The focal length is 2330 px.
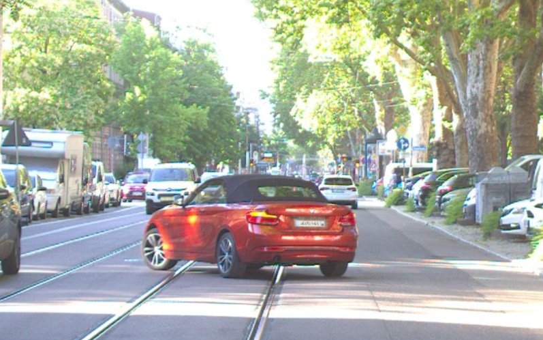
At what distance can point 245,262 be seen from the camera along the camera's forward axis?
31936 mm

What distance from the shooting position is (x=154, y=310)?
24.6m

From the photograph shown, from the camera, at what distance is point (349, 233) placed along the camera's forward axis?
3145 cm

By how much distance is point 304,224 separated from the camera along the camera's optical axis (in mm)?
31245

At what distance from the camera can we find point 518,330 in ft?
73.1

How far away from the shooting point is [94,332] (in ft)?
69.1

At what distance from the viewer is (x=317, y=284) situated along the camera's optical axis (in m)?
30.2

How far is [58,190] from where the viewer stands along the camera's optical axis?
73.9 metres

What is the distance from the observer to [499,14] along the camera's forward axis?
3040 inches

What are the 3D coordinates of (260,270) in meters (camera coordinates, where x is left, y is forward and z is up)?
(0.15, 31.61, -1.35)
